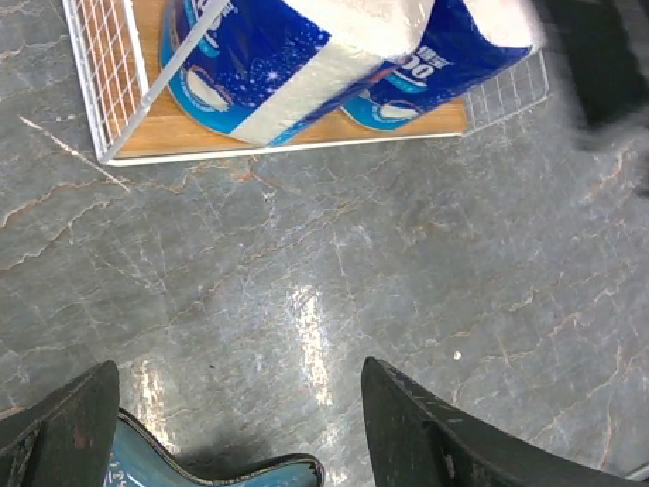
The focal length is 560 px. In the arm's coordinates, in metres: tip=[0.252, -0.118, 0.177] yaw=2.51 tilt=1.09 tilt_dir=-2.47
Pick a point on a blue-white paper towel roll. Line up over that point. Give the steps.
Blue-white paper towel roll: at (308, 33)
Going straight down, the gripper lands at: (102, 379)
Error right in the image ≈ 0.052 m
Error up in the image ≈ 0.141 m
Image right, in the arm's axes = (cos(yaw), sin(yaw)) = (cos(2.51), sin(2.51)) = (-0.807, 0.590)
Image up, in the arm's axes = (-sin(yaw), cos(yaw)) = (-0.590, -0.807)
Move = error right · image right + error up · image up = 0.052 · (-0.807, 0.590) + 0.141 · (-0.590, -0.807) = (-0.125, -0.083) m
Target = tip + move = (0.252, -0.118) + (-0.125, -0.083) = (0.127, -0.201) m
Length of the move = √((-0.125)² + (-0.083)²) = 0.150 m
Lined up before the move (within 0.02 m)? 0.150 ≥ 0.02, so no
